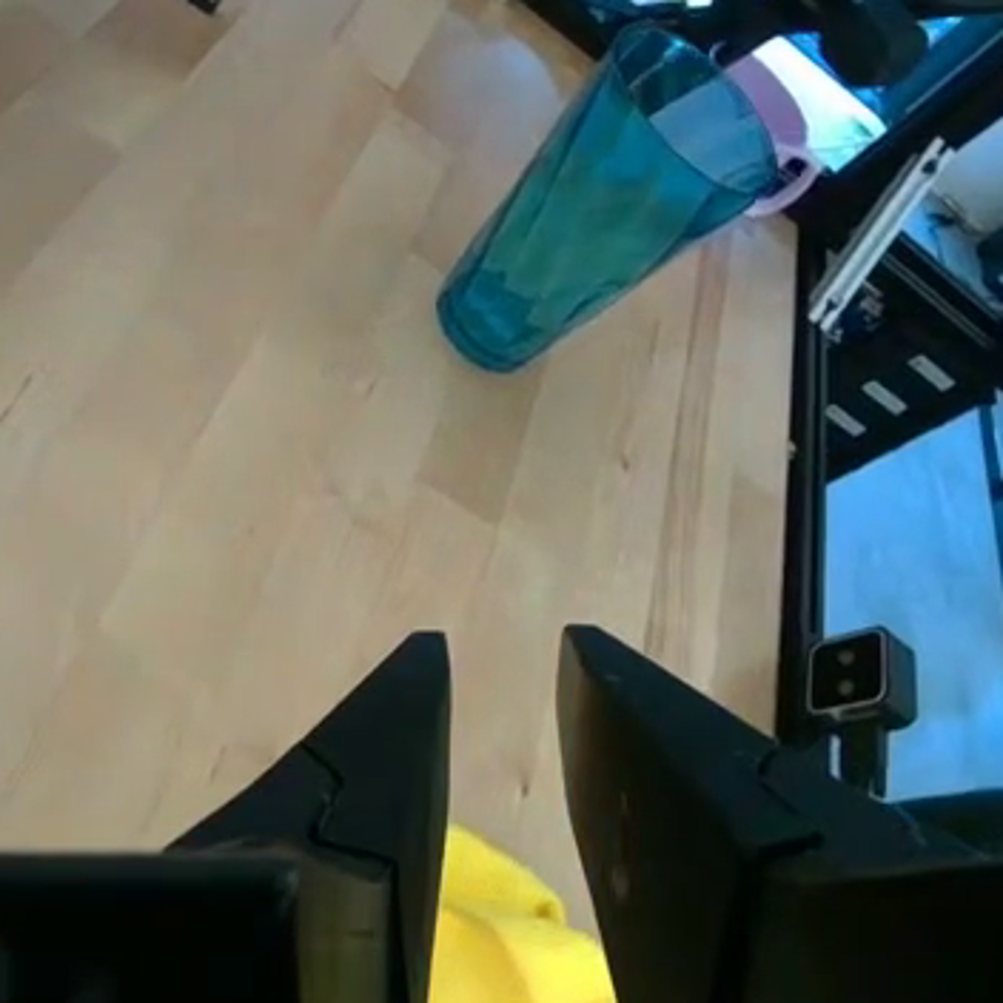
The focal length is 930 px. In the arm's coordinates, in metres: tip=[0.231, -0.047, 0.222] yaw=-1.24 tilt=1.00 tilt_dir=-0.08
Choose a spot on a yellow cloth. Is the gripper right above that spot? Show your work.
Yellow cloth: at (520, 967)
Going straight down, the gripper lands at: (29, 911)
Error right in the picture ≈ 0.155 m
Error up in the picture ≈ -0.011 m
Picture right, in the arm's axes = (cos(yaw), sin(yaw)) = (cos(-1.24), sin(-1.24)) = (0.325, -0.946)
Picture up, in the arm's axes = (-sin(yaw), cos(yaw)) = (0.946, 0.325)
Move = error right · picture right + error up · picture up = 0.155 · (0.325, -0.946) + (-0.011) · (0.946, 0.325) = (0.040, -0.150) m
Goal = tip + move = (0.231, -0.047) + (0.040, -0.150) = (0.271, -0.197) m
Length of the move = √(0.040² + (-0.150)²) = 0.155 m
Lined up (within 0.02 m)? 0.155 ≥ 0.02, so no
